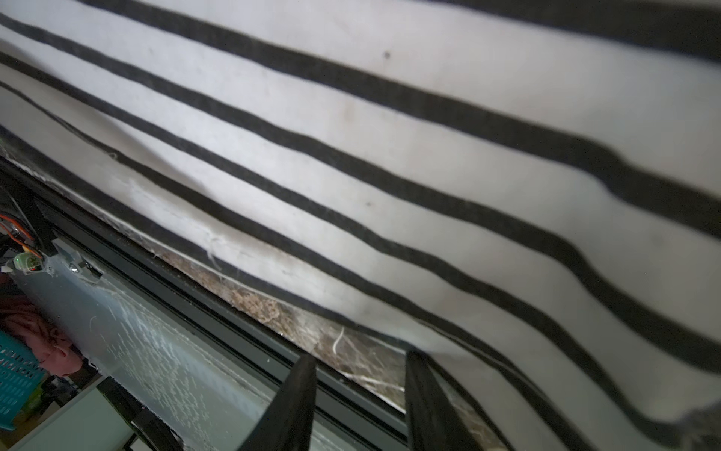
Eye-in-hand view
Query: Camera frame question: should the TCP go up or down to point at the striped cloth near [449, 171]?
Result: up
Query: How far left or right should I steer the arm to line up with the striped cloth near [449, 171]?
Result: 0.021 m right
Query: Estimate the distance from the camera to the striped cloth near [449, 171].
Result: 0.060 m
